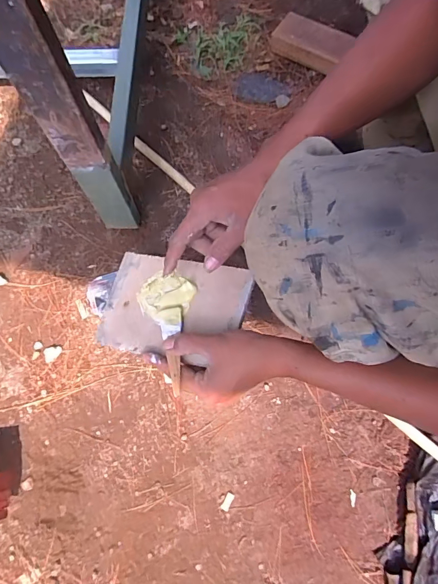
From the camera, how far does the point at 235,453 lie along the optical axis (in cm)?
63.0

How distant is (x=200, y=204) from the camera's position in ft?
1.435

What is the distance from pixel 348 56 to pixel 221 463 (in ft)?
1.855

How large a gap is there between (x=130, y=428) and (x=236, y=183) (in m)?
0.427

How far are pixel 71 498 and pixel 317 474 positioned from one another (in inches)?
14.99

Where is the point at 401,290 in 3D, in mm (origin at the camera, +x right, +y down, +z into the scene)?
(135, -1, 296)

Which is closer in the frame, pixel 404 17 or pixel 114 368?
pixel 404 17

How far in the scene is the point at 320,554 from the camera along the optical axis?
587 millimetres

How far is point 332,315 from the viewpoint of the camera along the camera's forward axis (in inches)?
12.46

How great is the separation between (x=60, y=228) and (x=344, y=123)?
536 millimetres

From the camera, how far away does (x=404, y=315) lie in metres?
0.310

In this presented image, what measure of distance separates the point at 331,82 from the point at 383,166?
163 millimetres

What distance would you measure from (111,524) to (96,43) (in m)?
0.916

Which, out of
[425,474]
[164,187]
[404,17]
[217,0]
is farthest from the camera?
[217,0]

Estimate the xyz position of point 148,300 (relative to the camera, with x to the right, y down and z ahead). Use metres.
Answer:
(-0.089, 0.011, 0.508)

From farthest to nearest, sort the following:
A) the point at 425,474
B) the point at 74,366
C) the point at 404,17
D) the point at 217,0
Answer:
1. the point at 217,0
2. the point at 74,366
3. the point at 425,474
4. the point at 404,17

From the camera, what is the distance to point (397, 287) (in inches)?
11.55

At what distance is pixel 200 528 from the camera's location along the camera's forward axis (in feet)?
1.974

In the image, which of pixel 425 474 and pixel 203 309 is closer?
pixel 203 309

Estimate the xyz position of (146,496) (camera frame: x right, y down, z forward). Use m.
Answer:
(-0.111, 0.311, 0.609)

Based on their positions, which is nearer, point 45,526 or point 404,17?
point 404,17

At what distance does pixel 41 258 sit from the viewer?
72.9cm

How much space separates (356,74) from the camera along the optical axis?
1.327ft
